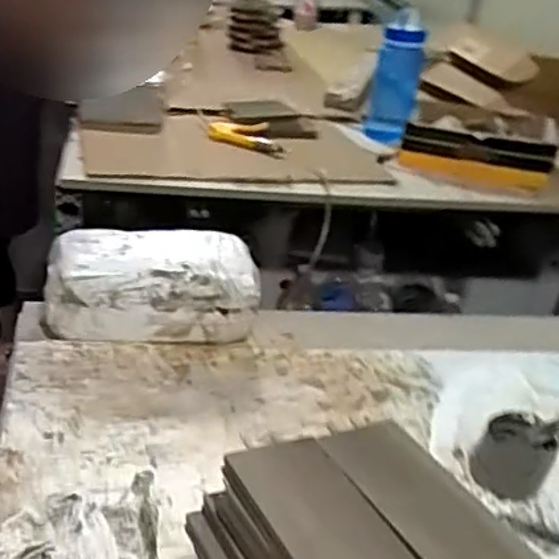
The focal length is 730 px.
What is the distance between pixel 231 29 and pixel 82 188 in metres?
1.304

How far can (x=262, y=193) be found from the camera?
60.77 inches

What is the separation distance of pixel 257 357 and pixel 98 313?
196 millimetres

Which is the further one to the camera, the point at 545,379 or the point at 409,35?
the point at 409,35

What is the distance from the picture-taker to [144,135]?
175.0cm

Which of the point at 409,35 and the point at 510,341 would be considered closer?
the point at 510,341

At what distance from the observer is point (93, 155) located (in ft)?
5.569

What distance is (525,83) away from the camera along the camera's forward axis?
1.867 m

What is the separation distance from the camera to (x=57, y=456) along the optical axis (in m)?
0.678

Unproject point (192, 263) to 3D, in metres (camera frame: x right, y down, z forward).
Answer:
(-0.105, -0.019, 0.869)

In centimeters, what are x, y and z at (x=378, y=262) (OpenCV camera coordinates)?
(25.5, -4.6, 205.3)

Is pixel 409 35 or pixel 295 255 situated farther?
pixel 295 255

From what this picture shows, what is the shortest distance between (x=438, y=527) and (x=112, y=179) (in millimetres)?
1183

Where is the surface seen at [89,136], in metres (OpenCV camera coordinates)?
(-0.453, -0.340, 1.702)

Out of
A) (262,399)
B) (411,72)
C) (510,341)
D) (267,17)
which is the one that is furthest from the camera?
(267,17)

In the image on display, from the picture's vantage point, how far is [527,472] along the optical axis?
0.739m

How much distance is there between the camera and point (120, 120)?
185.0 centimetres

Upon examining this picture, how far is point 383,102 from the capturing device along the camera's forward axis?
73.43 inches

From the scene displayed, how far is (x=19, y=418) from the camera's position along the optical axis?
722 millimetres

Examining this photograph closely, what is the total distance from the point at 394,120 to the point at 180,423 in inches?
50.80

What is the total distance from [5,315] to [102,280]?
189.8 cm

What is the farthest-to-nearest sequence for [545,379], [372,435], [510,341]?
[510,341] > [545,379] > [372,435]

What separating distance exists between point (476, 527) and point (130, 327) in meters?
0.513
